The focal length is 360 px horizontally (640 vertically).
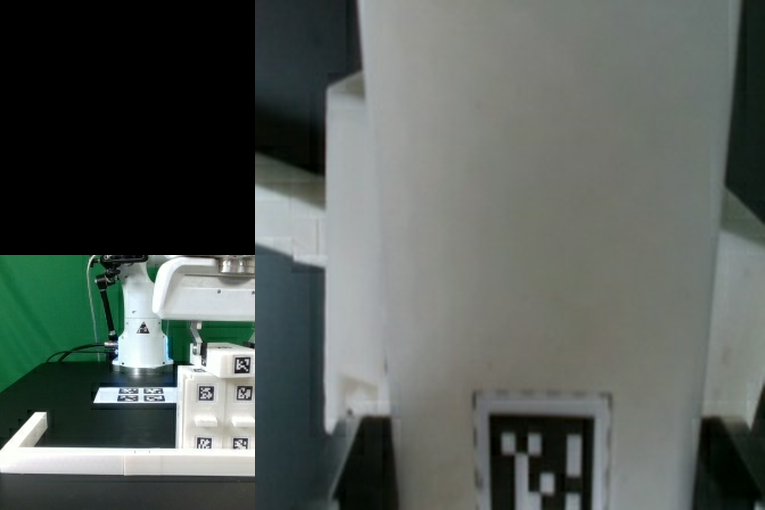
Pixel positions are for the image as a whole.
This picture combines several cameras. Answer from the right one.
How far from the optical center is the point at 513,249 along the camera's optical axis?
0.212 feet

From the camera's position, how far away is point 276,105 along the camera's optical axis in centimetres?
22.1

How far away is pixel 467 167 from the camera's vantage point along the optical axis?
0.205ft

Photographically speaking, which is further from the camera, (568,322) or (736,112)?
(736,112)

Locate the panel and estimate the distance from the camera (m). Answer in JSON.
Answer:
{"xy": [529, 206], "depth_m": 0.063}

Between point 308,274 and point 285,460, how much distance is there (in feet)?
0.30

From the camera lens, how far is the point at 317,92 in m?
0.22

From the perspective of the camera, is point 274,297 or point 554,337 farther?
point 274,297

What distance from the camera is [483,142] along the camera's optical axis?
62 millimetres

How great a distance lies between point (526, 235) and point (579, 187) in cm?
1.0

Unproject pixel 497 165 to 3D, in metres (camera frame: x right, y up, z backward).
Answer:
(-0.003, 0.008, -0.062)

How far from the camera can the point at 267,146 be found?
0.740ft

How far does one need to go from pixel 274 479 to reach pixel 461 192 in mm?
294

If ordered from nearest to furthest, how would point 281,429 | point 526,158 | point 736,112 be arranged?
point 526,158, point 736,112, point 281,429

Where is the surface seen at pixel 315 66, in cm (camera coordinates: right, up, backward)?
(-11.8, 6.2, -21.5)

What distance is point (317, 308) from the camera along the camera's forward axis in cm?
24.6

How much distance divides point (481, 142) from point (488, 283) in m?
0.01

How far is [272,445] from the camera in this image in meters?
0.27
